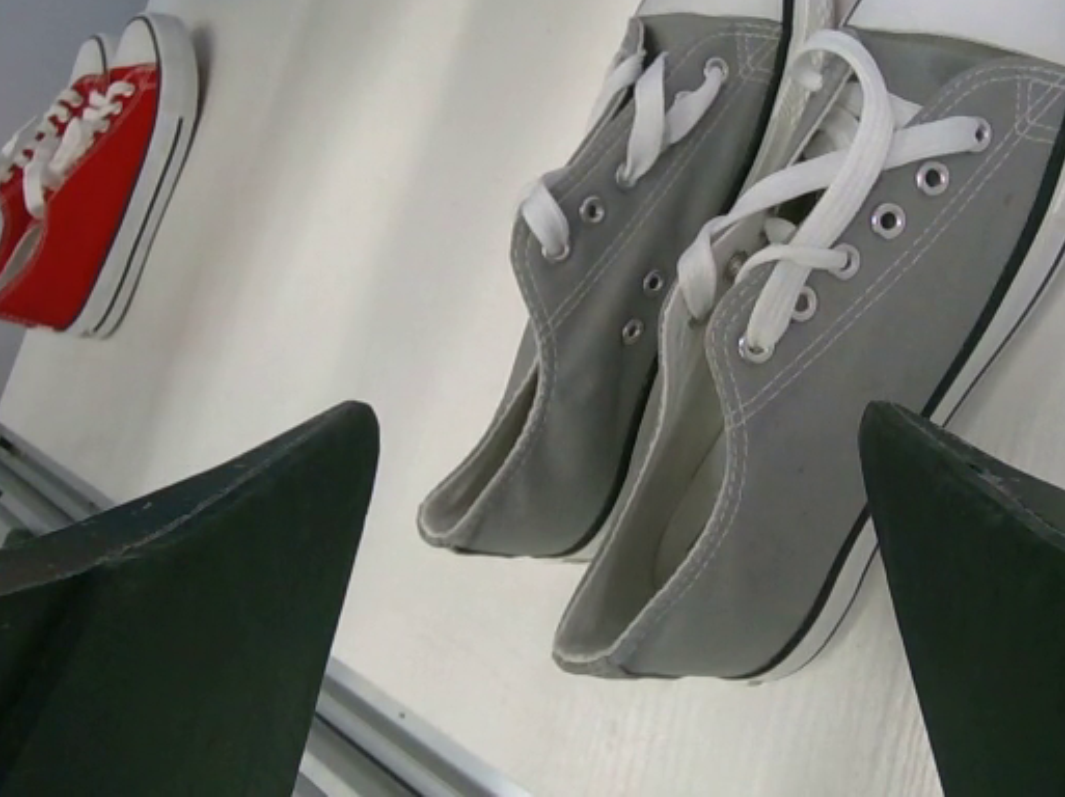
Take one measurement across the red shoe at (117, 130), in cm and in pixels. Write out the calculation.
Actual size: about 24.0 cm
Opposite edges: (43, 324), (162, 16)
Size in the image = sqrt((162 - 43)^2 + (324 - 16)^2) = 330 px
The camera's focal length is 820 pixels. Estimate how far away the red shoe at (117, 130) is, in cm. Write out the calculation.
Distance from the camera = focal length * actual size / size in the image = 820 * 24.0 / 330 = 59.6 cm
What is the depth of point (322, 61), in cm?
51.7
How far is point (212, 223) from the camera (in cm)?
54.8
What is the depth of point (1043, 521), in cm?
8.7
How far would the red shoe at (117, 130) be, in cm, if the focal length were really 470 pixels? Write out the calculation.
Distance from the camera = focal length * actual size / size in the image = 470 * 24.0 / 330 = 34.2 cm
